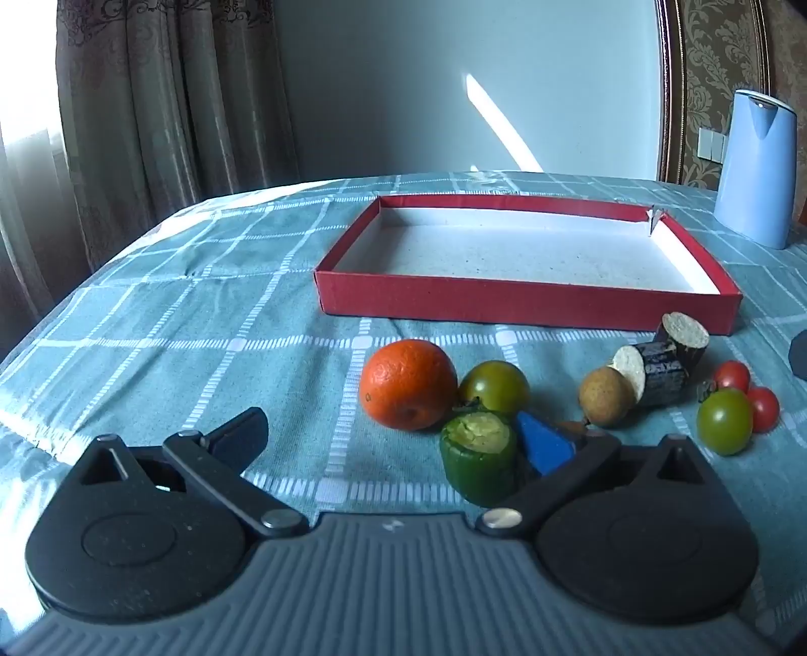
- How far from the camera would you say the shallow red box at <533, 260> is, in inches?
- 12.1 inches.
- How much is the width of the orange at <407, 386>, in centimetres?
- 4.2 centimetres.
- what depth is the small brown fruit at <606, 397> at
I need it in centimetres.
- 15.1 centimetres.
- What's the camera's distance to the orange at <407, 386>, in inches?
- 6.1 inches.
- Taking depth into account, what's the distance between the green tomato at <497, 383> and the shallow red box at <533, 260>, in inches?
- 7.3 inches.
